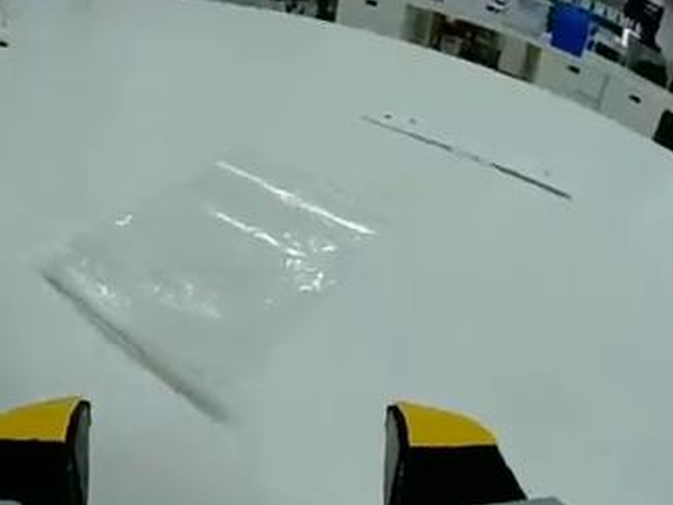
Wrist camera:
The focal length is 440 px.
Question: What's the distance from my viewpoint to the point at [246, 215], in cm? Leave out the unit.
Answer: 35.1

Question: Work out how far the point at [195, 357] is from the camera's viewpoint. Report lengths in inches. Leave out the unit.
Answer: 9.4

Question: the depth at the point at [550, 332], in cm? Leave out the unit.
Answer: 31.7

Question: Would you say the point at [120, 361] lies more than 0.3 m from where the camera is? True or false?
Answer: False.

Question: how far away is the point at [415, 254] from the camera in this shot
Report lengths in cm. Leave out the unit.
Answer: 35.8

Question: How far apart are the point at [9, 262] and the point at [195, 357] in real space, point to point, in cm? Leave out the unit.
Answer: 15.9

